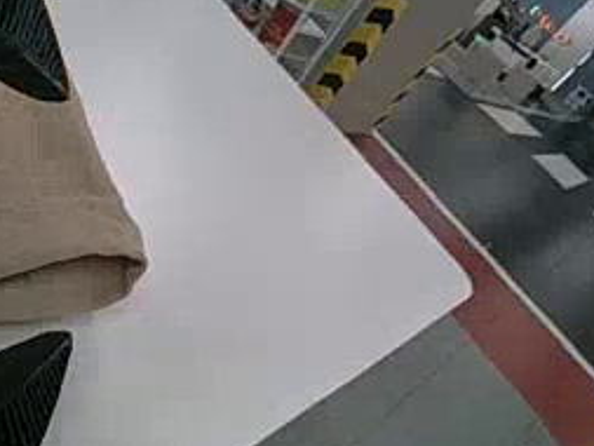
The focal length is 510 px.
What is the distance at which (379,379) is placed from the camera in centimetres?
184.0

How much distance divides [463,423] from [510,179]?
3.556 meters

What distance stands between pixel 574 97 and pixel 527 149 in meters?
7.208

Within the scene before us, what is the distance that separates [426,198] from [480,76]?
462.3cm

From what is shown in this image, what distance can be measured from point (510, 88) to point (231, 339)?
888.2cm

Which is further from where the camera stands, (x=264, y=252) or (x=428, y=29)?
(x=428, y=29)

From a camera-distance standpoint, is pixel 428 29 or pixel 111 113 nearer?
pixel 111 113

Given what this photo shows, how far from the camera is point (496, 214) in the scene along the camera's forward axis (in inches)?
157.13

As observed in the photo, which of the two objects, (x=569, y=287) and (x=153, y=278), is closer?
(x=153, y=278)

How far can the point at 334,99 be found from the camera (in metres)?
2.738

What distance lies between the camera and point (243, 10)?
1.980 m

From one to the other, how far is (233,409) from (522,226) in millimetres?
4265

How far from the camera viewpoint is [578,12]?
10661mm

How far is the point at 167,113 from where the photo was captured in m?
0.496

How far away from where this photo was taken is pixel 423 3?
2492 millimetres

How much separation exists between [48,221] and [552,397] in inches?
108.57

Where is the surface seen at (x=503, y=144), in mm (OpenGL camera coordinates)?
(2366, 909, -5994)

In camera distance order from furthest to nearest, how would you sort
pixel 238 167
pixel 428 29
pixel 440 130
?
pixel 440 130 > pixel 428 29 > pixel 238 167

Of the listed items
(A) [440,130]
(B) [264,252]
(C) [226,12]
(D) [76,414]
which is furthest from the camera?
(A) [440,130]

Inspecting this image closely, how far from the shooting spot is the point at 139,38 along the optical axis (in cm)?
56.6

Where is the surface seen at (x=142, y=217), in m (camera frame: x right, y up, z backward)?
(-0.117, 0.004, -0.378)

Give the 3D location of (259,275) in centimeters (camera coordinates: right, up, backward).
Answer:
(-3.1, -4.2, -40.8)

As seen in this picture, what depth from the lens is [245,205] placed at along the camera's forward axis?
1.521 ft
